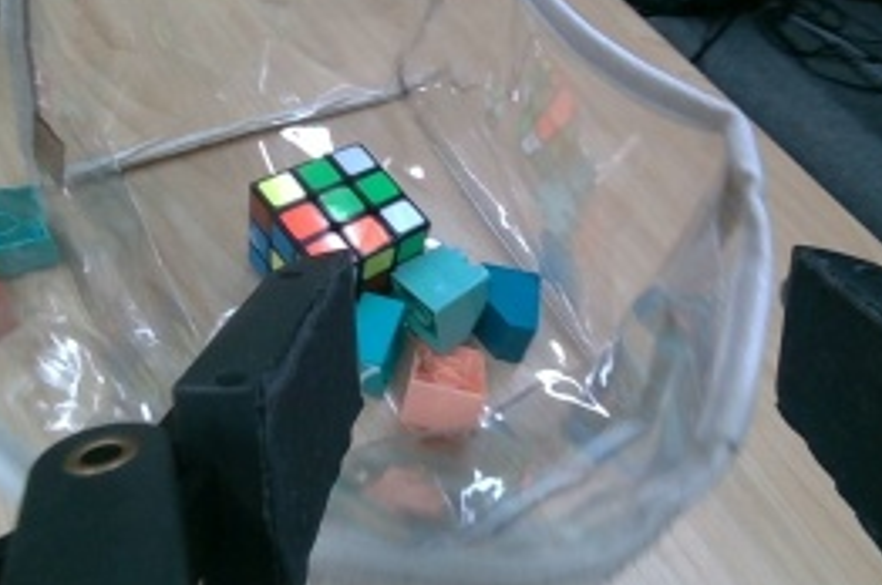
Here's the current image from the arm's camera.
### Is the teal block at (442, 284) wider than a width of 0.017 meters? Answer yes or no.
Yes.

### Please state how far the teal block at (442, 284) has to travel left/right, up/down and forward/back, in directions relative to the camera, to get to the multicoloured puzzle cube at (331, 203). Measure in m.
0.045 meters left, 0.034 meters up and 0.011 meters back.

